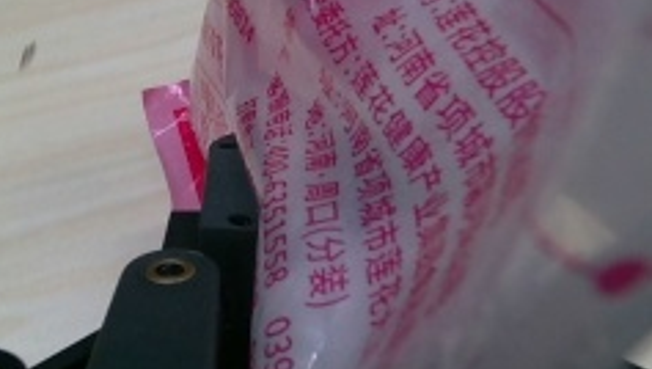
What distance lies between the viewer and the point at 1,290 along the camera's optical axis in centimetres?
18.3

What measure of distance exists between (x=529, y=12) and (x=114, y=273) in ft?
0.506

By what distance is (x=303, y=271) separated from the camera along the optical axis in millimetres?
83

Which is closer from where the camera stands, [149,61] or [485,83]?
[485,83]

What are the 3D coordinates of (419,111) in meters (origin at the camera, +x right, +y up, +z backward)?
(0.013, 0.010, -0.084)

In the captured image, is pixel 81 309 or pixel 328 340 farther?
pixel 81 309

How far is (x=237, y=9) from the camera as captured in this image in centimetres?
11.2

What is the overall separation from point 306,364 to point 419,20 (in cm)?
5.0

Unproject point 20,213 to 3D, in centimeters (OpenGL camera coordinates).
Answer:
(-10.8, -1.0, -20.0)

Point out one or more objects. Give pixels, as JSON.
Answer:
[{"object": "pouch", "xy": [502, 169]}]

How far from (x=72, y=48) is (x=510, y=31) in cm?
22.0

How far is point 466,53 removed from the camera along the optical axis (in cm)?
8.3

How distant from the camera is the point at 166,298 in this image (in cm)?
7.0

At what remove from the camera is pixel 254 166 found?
0.096 metres

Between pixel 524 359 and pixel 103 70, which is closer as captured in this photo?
pixel 524 359

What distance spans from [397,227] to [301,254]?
0.014 meters

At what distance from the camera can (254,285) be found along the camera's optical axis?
0.088 m

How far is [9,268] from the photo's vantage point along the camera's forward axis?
0.614ft
